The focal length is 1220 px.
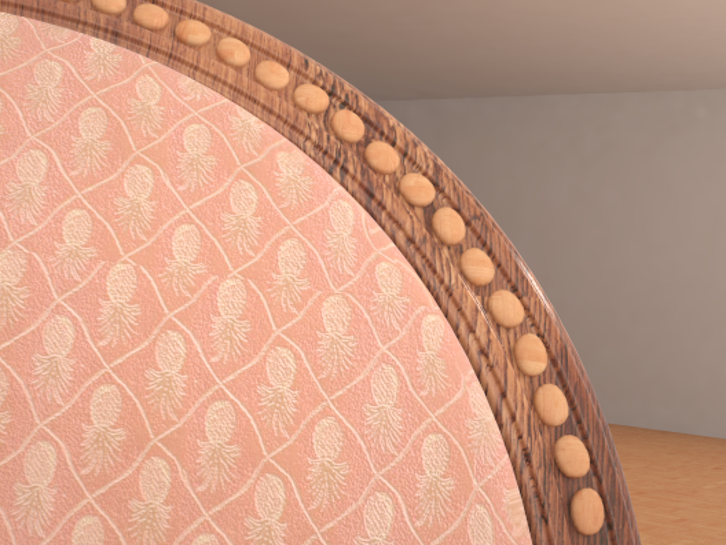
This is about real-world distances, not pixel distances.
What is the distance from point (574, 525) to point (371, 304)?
7 centimetres

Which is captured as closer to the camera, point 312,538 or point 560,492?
point 312,538

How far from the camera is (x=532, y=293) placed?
317 mm

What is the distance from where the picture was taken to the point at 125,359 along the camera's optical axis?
0.91 ft

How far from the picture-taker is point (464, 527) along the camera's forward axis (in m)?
0.28

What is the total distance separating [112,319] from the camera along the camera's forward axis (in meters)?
0.28

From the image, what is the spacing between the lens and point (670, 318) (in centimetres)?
1465

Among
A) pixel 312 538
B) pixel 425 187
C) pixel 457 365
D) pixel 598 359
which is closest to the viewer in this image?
pixel 312 538

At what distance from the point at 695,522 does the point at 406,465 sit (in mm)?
6594

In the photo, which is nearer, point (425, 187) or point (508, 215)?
point (425, 187)

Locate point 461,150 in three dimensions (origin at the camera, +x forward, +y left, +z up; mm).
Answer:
(16293, -1283, 1601)

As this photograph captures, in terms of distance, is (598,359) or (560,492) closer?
(560,492)

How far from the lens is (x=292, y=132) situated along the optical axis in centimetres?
32

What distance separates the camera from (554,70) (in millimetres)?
14307

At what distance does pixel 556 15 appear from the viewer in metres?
11.9

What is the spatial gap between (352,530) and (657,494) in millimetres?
7705

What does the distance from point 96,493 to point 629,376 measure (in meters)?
15.0

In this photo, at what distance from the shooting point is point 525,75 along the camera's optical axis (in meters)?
14.6

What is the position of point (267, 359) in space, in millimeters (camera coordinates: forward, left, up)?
(283, 22, -20)

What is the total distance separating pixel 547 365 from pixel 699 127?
15.0 metres

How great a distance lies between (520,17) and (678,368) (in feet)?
15.9

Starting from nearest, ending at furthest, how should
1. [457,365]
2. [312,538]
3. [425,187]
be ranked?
[312,538] < [457,365] < [425,187]

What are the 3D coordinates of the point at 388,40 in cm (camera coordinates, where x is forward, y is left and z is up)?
(1346, -27, 253)
